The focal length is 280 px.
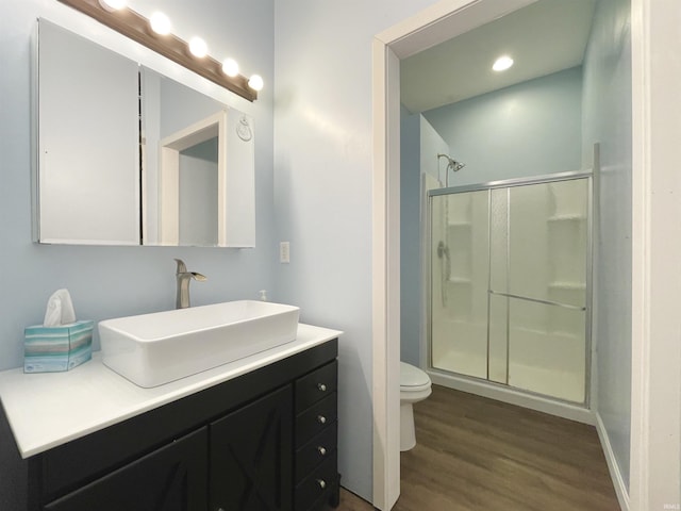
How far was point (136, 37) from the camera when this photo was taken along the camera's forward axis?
3.70ft

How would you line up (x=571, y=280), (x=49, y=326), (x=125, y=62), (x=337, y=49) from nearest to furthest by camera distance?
1. (x=49, y=326)
2. (x=125, y=62)
3. (x=337, y=49)
4. (x=571, y=280)

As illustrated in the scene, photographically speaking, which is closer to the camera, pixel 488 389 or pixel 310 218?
pixel 310 218

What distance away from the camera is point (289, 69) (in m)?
1.61

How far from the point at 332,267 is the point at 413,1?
3.92ft

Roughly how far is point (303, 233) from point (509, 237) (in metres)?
2.05

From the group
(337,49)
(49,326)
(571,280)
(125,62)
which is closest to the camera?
(49,326)

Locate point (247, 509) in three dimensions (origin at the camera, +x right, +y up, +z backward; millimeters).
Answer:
(-298, -811, -905)

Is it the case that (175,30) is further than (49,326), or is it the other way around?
(175,30)

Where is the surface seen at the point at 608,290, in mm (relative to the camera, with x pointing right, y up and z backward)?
(1569, -203, -1660)

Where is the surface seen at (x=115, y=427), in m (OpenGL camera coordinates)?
(-0.50, -0.38, -0.63)

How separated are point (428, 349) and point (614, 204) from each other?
177 centimetres

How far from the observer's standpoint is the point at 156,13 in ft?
3.73

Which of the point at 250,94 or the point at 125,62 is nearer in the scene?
the point at 125,62

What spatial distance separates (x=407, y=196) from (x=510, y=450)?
6.78 ft

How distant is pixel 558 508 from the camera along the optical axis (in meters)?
1.31

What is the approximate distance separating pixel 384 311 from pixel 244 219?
86cm

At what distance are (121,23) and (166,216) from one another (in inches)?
29.0

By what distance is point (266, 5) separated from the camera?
1635 mm

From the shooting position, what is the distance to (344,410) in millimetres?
1398

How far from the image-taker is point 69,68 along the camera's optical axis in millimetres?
960

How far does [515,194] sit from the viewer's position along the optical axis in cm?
253

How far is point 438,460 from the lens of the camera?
5.28 ft
